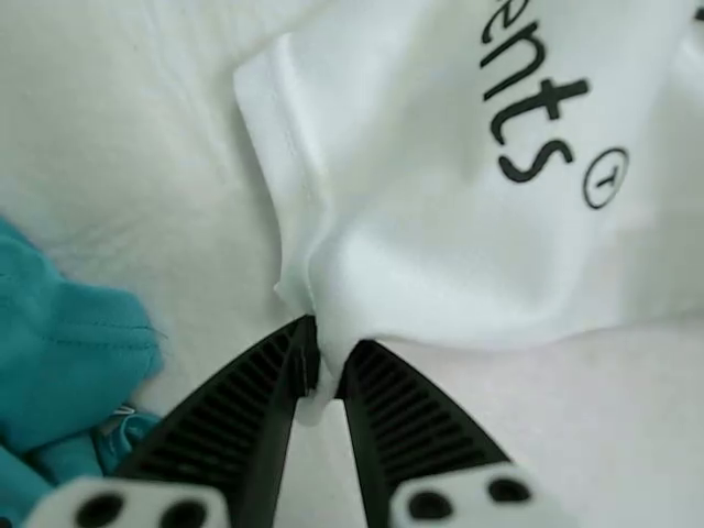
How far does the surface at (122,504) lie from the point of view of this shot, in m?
0.071 m from the camera.
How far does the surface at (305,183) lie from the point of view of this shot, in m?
0.146 m from the camera.
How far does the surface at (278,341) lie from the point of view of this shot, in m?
0.122 m from the camera.
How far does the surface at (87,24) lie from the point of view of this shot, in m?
0.153 m from the camera.
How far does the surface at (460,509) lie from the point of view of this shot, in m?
0.069 m from the camera.
